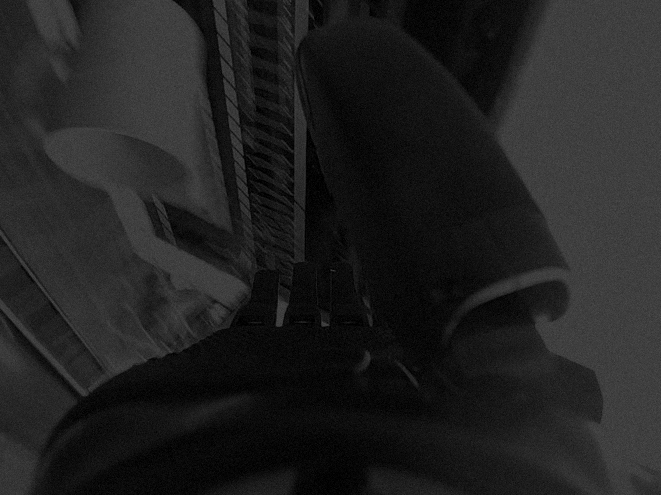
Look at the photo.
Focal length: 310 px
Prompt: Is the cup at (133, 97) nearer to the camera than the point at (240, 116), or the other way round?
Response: The cup at (133, 97).

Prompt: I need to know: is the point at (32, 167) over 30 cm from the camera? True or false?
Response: True.

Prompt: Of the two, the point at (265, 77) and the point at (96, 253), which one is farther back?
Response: The point at (96, 253).

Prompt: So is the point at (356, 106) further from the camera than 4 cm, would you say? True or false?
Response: True.

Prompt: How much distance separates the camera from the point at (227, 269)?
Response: Approx. 66.7 cm.

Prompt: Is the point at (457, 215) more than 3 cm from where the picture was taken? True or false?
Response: True.

